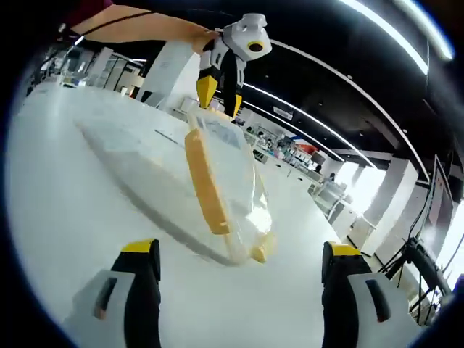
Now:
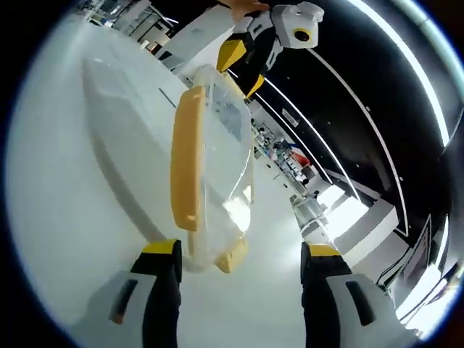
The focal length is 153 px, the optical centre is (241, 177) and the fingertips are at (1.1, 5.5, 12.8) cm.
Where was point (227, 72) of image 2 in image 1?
[210, 105]
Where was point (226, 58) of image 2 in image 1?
[205, 95]
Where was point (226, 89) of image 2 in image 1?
[215, 119]
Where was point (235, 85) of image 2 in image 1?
[221, 113]
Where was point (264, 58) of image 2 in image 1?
[234, 78]
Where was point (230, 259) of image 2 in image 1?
[263, 251]
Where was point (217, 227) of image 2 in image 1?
[246, 227]
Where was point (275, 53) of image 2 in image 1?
[241, 70]
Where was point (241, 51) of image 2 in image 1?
[213, 85]
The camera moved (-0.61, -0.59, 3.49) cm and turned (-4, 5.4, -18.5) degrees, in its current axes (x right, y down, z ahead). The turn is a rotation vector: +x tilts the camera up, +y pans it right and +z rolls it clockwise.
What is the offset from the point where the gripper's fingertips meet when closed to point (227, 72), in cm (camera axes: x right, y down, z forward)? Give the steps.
Same point in image 1: (210, 105)
Lens distortion: too large to triangulate
Estimated depth ≈ 15.2 cm
Right of the camera ≈ -1.7 cm
Down from the camera ≈ -12.6 cm
Offset = (right, down, depth) - fingertips = (-1.7, -12.6, 15.2) - (1.1, 5.5, 12.8) = (-2.8, -18.1, 2.4) cm
Is that point where the fingertips would close? no
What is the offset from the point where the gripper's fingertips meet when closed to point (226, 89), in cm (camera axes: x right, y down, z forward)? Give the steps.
Same point in image 1: (215, 119)
Lens distortion: too large to triangulate
Estimated depth ≈ 14.5 cm
Right of the camera ≈ -1.6 cm
Down from the camera ≈ -9.5 cm
Offset = (right, down, depth) - fingertips = (-1.6, -9.5, 14.5) - (1.1, 5.5, 12.8) = (-2.7, -15.0, 1.7) cm
Is that point where the fingertips would close? no
